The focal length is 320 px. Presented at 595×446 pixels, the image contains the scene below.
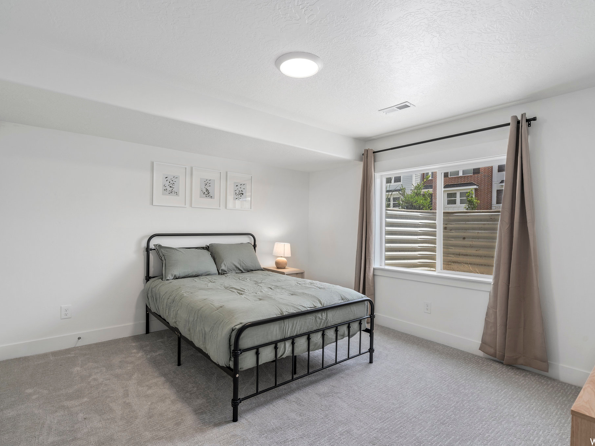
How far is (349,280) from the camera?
181 inches

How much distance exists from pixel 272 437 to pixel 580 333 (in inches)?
102

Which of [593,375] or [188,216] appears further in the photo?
[188,216]

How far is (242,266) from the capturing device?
4.01m

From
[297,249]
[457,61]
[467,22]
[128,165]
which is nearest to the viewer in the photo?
[467,22]

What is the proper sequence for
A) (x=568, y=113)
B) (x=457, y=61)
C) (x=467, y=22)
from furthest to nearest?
(x=568, y=113) → (x=457, y=61) → (x=467, y=22)

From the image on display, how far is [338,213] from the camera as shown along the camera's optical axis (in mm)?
4809

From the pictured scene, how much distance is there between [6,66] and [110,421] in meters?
2.38

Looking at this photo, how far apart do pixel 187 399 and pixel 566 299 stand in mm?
3133

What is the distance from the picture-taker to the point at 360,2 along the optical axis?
1.72m

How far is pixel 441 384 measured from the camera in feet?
8.58

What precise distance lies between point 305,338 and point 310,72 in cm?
202

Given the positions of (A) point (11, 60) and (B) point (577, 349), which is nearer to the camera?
(A) point (11, 60)

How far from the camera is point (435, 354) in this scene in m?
3.23

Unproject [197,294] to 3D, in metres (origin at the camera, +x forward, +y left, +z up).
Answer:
(2.78, 0.86, -0.62)

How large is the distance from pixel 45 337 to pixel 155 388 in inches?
58.8

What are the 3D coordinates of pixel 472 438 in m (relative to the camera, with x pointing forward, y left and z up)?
(1.95, -1.04, -1.29)

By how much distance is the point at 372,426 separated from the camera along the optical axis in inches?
80.2

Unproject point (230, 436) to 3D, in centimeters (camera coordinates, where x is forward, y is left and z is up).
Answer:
(192, 40, -127)

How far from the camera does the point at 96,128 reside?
307 cm

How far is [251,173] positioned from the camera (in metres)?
4.61

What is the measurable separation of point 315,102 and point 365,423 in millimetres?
2669

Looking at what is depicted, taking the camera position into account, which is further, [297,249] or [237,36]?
[297,249]
